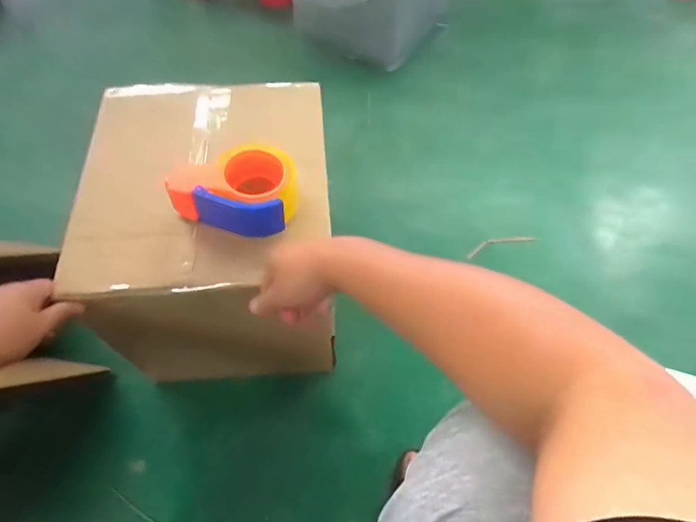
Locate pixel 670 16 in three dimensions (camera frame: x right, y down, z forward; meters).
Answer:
(1.015, -0.771, 1.413)

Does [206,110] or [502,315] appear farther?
[206,110]

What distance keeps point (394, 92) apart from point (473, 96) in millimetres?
218

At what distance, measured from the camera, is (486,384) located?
0.299 m

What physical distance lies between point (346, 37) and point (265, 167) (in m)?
0.820

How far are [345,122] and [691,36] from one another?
1.158m

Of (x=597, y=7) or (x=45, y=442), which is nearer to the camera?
(x=45, y=442)

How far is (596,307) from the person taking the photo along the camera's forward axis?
2.978 ft

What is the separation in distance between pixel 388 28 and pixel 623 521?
120.0cm

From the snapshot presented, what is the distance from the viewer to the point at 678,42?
1387 mm

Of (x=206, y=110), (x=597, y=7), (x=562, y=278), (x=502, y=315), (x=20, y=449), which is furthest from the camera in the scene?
(x=597, y=7)

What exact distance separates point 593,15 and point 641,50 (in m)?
0.182

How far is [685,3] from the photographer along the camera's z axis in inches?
55.88

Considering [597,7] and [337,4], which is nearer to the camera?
[337,4]

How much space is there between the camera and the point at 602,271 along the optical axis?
0.954 metres

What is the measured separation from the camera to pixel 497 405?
293 mm

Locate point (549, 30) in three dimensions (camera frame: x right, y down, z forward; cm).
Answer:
(61.3, -70.1, 136.2)

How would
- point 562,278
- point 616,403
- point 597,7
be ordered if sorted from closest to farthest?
point 616,403, point 562,278, point 597,7

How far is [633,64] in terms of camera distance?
135.8 cm

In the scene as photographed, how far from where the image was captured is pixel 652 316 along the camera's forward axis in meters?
0.890

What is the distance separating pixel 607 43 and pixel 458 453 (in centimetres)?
149.5

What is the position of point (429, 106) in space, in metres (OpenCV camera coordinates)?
(0.216, -0.412, 1.196)

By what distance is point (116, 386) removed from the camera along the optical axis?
2.706 feet
